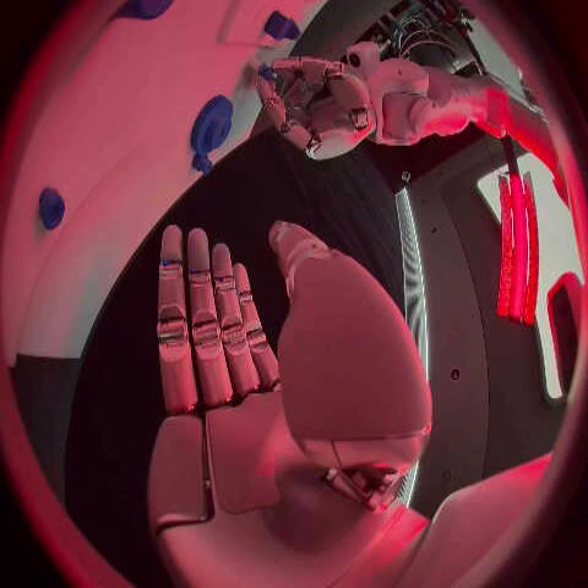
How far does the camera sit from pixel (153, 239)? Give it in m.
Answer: 0.160 m
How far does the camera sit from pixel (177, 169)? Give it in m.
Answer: 0.138 m
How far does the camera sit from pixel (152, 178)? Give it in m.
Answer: 0.108 m
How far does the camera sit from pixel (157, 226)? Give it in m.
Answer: 0.160 m
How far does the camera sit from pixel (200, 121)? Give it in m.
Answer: 0.114 m
